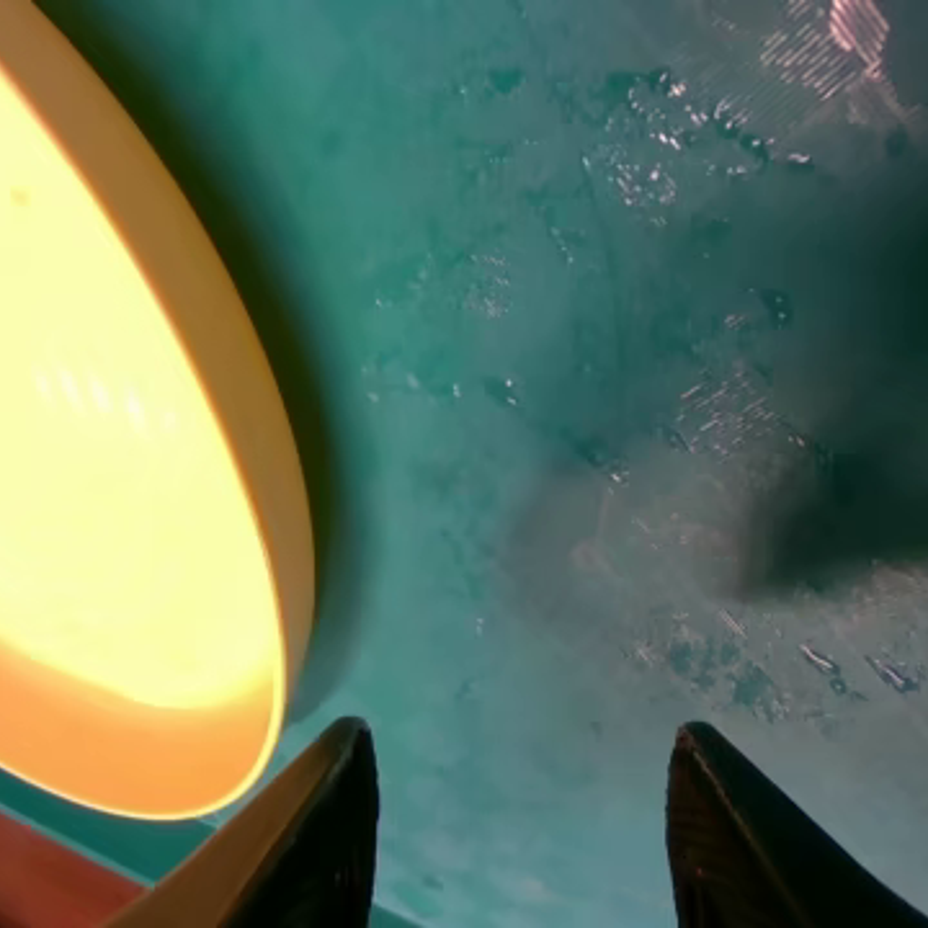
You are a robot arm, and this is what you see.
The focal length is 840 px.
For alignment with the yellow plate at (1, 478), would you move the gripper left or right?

left

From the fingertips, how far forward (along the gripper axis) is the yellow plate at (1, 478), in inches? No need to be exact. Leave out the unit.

3

